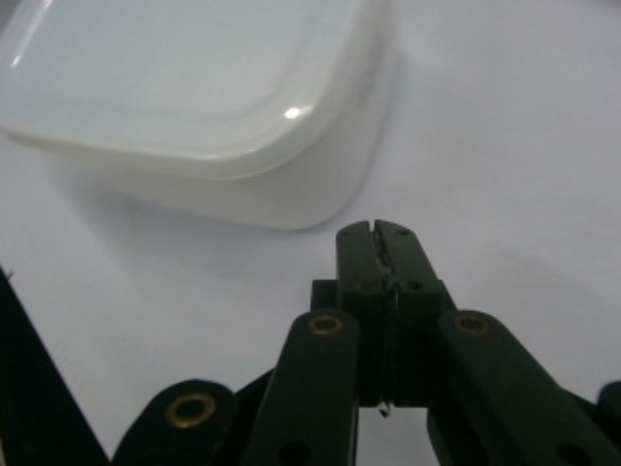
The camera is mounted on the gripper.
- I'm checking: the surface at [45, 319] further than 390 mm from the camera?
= nope
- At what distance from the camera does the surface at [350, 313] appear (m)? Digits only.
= 0.078
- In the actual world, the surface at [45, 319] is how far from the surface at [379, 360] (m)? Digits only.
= 0.166
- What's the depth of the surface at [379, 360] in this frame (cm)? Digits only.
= 7.7
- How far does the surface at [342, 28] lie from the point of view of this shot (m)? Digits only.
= 0.111
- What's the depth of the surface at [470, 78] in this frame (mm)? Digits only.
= 166
